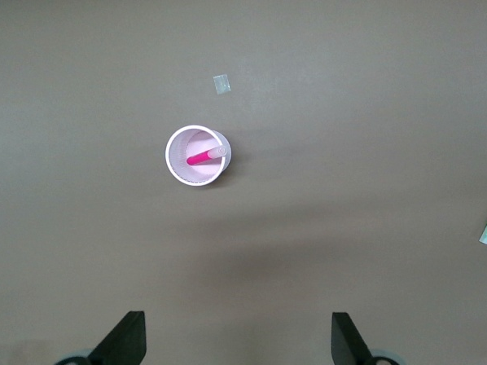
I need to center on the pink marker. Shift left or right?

left

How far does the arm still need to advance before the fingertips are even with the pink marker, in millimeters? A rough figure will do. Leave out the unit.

312

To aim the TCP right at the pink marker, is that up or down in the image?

up

